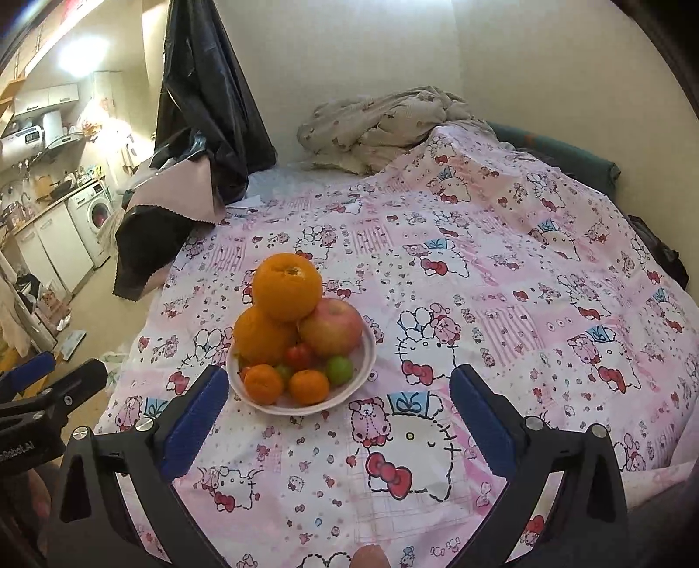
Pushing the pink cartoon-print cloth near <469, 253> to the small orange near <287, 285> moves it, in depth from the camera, closer
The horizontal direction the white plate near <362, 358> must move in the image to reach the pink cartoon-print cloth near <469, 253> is right.
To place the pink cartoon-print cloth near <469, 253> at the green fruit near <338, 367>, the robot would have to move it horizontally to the left in the image.
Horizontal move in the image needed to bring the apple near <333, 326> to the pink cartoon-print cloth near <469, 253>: right.
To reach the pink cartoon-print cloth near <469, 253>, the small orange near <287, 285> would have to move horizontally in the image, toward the right.
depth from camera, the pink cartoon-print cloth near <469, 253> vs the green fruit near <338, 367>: farther
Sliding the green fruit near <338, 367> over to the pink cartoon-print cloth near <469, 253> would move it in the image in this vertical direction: up.
